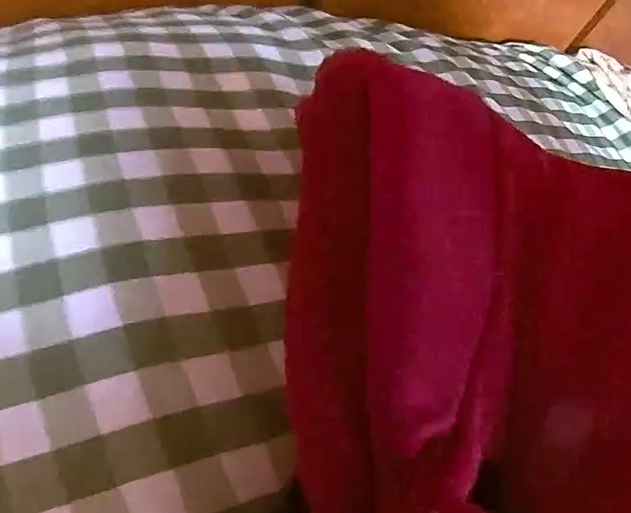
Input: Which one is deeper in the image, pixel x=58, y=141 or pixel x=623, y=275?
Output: pixel x=58, y=141
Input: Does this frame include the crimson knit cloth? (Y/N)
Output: Y
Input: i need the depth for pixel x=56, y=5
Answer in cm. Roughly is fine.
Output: about 30 cm
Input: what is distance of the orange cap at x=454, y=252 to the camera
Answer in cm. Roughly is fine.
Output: no orange cap visible
